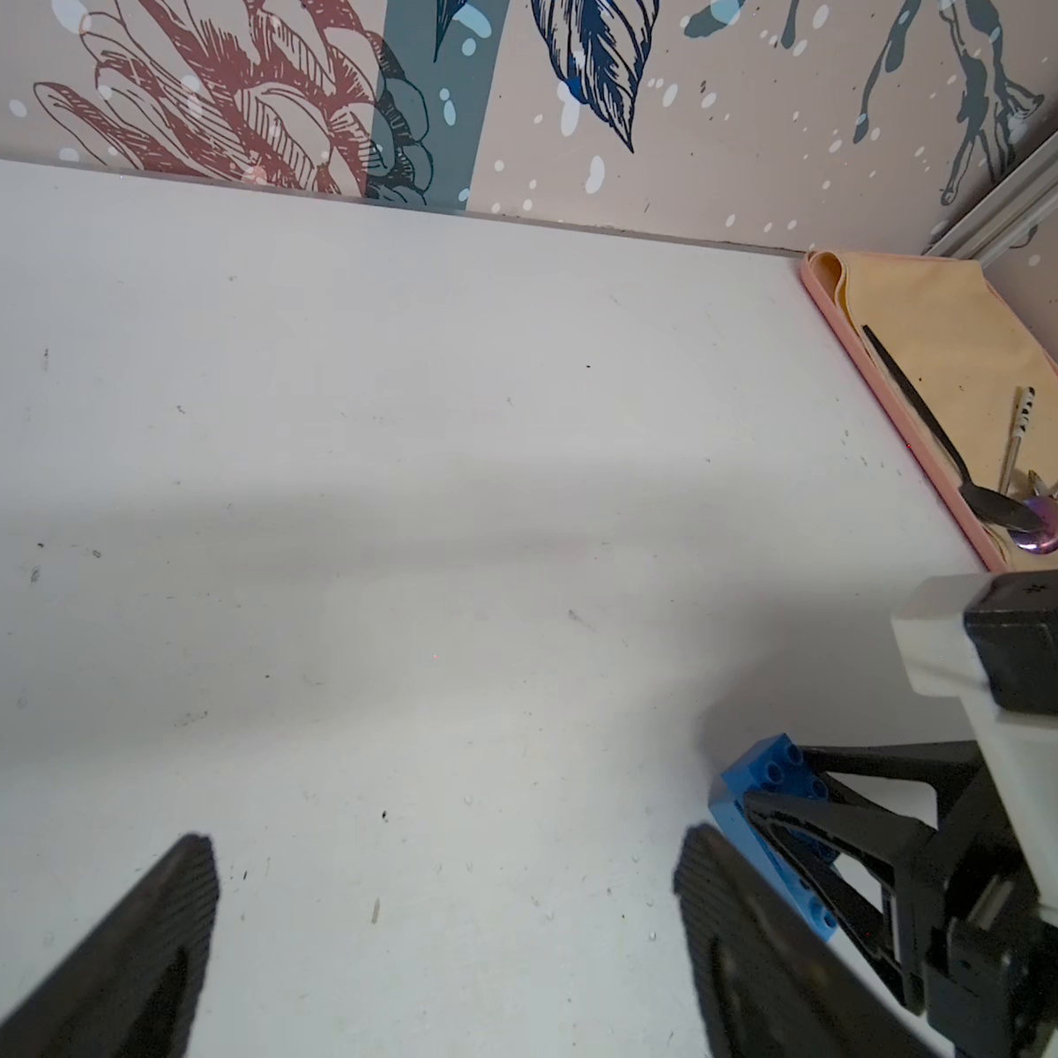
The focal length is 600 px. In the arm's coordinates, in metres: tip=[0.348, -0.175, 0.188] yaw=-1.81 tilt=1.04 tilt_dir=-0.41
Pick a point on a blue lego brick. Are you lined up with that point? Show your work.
Blue lego brick: at (771, 769)
Spot straight below the gripper: (320, 885)
Offset right in the image: about 0.187 m
Offset up in the image: about 0.041 m
Image right, in the arm's axes = (cos(yaw), sin(yaw)) = (cos(-1.81), sin(-1.81)) = (-0.237, -0.972)
Image up, in the arm's axes = (-sin(yaw), cos(yaw)) = (0.972, -0.237)
Move = offset right * image right + offset up * image up = 0.187 * (-0.237, -0.972) + 0.041 * (0.972, -0.237) = (-0.004, -0.191) m
New position = tip + move = (0.348, -0.175) + (-0.004, -0.191) = (0.344, -0.366) m
Length of the move = sqrt((-0.004)^2 + (-0.191)^2) = 0.191 m
Lined up (within 0.02 m)? 0.191 >= 0.02, so no
